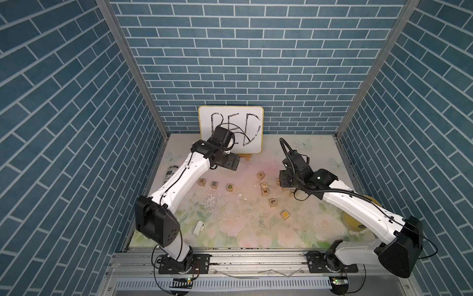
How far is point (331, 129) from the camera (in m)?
1.254
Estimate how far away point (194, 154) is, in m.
0.543
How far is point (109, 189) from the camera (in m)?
0.747
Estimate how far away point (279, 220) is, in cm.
87.0
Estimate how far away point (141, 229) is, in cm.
46.8
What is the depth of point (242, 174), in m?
1.035
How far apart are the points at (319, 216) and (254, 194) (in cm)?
33.4
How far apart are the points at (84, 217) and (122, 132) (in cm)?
37.6
